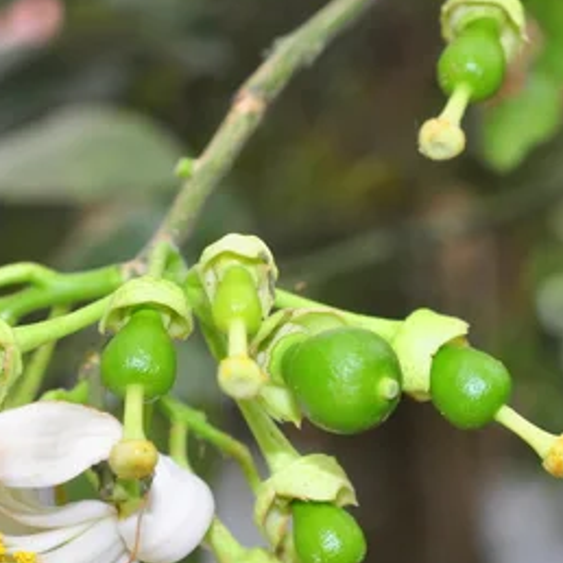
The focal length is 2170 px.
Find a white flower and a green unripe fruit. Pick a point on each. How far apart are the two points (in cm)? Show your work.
White flower: at (81, 526), depth ≈ 26.7 cm
Green unripe fruit: at (343, 378), depth ≈ 24.0 cm
Offset across the image ≈ 3.5 cm
Depth offset = 26.7 − 24.0 = 2.7 cm
Straight-line distance = √(offset across the image² + depth offset²) = √(3.5² + 2.7²) = 4.4 cm
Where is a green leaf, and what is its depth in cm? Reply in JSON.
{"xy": [68, 160], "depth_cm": 37.7}
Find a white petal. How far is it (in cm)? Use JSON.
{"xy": [40, 441], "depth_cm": 24.4}
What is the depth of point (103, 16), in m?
0.50
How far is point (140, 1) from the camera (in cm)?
50.9
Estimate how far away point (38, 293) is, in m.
0.27
